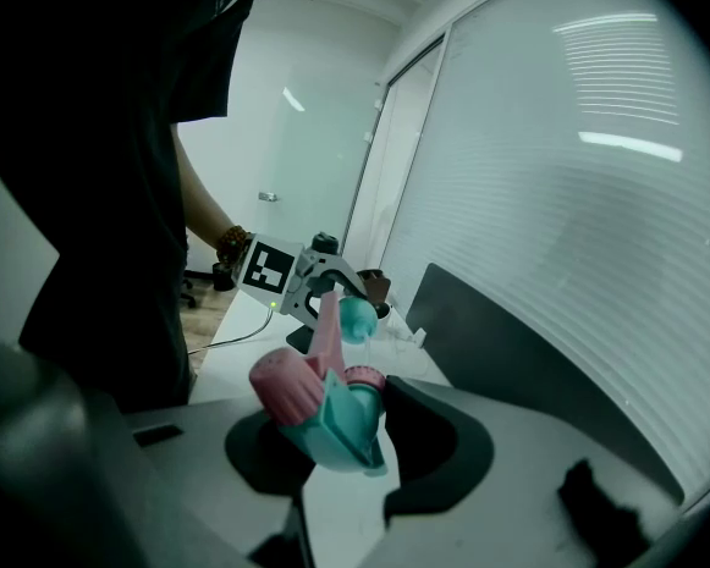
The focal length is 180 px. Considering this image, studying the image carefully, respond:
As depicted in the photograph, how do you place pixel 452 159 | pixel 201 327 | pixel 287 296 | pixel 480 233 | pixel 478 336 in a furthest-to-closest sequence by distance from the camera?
pixel 201 327 → pixel 452 159 → pixel 480 233 → pixel 478 336 → pixel 287 296

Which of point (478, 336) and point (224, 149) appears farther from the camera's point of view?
point (224, 149)

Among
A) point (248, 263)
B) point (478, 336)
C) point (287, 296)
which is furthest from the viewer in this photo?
point (478, 336)

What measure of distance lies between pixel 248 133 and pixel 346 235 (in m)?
1.455

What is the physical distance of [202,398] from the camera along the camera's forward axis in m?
0.246

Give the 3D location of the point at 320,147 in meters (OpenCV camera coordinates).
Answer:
(-0.336, -1.327, 1.544)

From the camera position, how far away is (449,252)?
549mm

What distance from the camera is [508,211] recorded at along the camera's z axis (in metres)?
0.361

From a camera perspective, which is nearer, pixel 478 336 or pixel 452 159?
pixel 478 336

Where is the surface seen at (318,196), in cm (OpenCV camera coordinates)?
(-37.3, -89.3, 175.7)

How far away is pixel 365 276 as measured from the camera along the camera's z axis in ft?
2.457

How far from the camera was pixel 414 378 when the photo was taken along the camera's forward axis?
0.436 metres

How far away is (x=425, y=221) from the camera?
665 mm

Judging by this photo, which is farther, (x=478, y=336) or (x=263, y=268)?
(x=478, y=336)

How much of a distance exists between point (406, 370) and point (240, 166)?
2201 millimetres

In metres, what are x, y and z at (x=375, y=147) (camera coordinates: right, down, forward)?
(0.187, -1.274, 1.486)

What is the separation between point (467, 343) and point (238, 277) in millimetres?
483

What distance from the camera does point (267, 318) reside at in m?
0.505

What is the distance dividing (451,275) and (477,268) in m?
0.075

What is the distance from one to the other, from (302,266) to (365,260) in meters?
1.712

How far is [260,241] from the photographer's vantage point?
19.8 centimetres

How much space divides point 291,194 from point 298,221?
28.5 centimetres

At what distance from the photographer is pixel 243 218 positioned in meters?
1.755
